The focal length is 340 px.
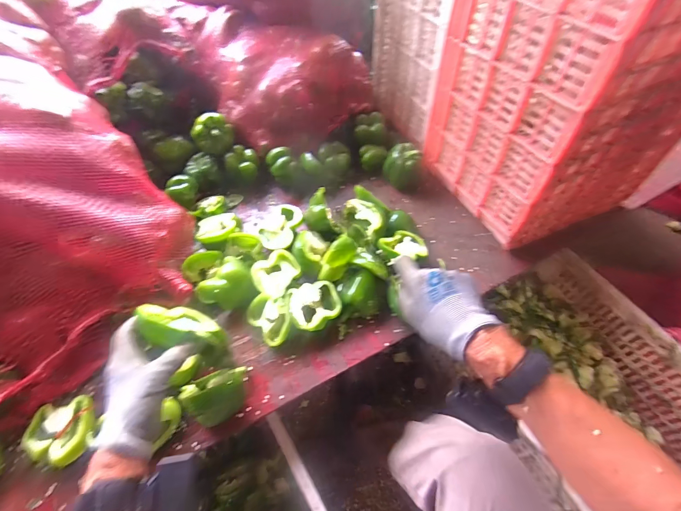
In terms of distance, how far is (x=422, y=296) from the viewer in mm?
383

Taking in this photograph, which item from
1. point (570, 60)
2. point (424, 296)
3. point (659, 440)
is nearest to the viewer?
point (424, 296)

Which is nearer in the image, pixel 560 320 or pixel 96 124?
pixel 96 124

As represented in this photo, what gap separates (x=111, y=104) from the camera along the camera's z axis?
73.1 cm

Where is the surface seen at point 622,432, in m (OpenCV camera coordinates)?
(0.248, 0.156, 0.299)

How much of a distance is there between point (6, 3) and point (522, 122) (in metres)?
0.98

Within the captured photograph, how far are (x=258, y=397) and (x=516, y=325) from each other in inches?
22.66

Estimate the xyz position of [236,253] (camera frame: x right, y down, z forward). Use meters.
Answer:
(-0.190, -0.003, 0.622)

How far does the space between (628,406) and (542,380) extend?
598 millimetres

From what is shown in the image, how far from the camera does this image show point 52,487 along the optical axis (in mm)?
440

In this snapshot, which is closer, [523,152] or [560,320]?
[523,152]

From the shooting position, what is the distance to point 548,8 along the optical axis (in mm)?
445

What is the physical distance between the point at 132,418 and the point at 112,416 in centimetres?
2.4

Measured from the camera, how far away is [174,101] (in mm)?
844

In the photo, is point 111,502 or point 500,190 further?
point 500,190

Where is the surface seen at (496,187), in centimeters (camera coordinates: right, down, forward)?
(28.9, -12.5, 62.9)

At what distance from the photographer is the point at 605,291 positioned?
2.265 ft

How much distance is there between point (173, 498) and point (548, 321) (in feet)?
2.51

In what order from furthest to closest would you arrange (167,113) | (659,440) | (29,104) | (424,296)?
(167,113) > (659,440) > (29,104) > (424,296)

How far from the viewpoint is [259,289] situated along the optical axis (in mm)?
571

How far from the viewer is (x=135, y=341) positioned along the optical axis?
0.38m

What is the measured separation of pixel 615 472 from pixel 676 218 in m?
1.07

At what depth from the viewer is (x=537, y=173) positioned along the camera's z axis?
0.54 meters
